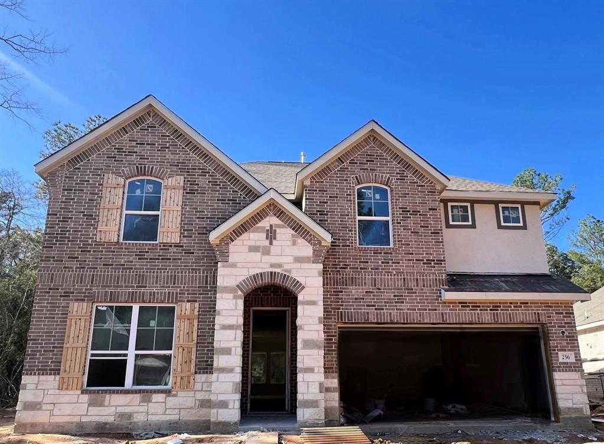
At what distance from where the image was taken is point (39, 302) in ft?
34.0

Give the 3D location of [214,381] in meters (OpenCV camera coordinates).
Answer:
(-1.86, 3.38, 9.64)

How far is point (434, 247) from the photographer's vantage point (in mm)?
11555

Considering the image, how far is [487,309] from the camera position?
37.0 feet

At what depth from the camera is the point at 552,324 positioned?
1133cm

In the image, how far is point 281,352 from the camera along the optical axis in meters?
12.6

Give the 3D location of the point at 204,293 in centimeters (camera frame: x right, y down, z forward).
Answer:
(-229, 169, 1070)

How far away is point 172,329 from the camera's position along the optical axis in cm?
1048

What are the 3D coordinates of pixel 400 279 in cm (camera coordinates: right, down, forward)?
(242, 143, 1123)

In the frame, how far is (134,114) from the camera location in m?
11.7

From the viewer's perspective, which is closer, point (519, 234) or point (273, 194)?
point (273, 194)

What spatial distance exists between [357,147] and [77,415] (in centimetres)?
913

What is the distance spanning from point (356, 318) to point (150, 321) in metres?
4.81

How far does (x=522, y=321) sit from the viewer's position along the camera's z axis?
446 inches

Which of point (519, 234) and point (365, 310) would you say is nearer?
point (365, 310)

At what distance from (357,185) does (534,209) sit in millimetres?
5464

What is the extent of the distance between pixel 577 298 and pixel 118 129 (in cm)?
1229

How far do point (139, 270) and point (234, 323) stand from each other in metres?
2.68

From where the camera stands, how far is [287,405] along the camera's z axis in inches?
464

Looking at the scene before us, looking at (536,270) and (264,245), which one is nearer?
(264,245)

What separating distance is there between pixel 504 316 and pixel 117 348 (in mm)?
9248
